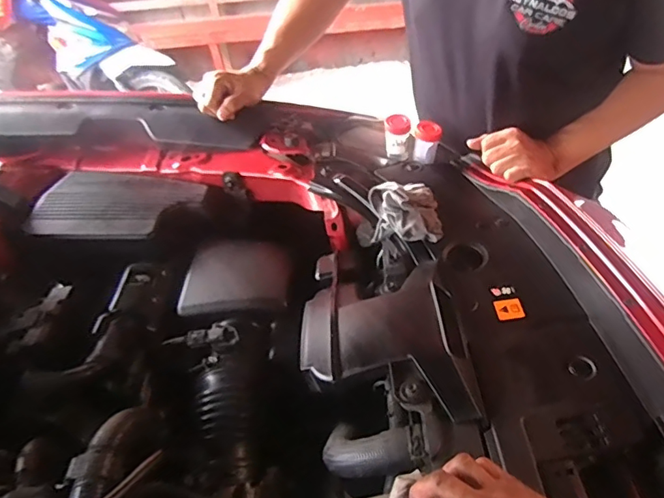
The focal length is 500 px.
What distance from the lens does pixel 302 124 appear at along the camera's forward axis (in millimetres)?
930

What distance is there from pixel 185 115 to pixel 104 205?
20.9cm

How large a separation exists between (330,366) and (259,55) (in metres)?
0.622

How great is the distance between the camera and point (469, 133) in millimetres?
813

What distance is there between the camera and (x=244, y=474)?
0.578 m

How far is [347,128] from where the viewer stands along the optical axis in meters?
0.958

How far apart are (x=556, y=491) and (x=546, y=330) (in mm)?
192

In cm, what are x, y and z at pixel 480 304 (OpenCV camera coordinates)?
(18.5, 6.9, 59.5)

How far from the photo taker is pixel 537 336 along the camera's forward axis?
1.782ft

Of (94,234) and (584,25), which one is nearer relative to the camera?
(584,25)

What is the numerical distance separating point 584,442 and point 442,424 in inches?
5.46

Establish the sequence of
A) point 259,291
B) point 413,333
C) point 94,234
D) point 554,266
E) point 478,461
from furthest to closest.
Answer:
point 94,234
point 259,291
point 554,266
point 413,333
point 478,461

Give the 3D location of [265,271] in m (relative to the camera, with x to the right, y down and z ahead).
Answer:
(-0.091, 0.035, 0.754)

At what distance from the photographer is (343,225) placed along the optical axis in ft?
2.683

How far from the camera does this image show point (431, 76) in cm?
83.4

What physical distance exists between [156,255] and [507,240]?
50.8 cm

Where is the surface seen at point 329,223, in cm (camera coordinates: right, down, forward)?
(0.0, -3.9, 82.1)

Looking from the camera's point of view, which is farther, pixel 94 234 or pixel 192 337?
pixel 94 234

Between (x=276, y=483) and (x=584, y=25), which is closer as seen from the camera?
(x=276, y=483)

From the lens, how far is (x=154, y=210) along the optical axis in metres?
0.845

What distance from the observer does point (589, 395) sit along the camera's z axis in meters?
0.469

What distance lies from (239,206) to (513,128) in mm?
471

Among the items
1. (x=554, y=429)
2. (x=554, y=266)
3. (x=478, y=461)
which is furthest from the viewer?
(x=554, y=266)
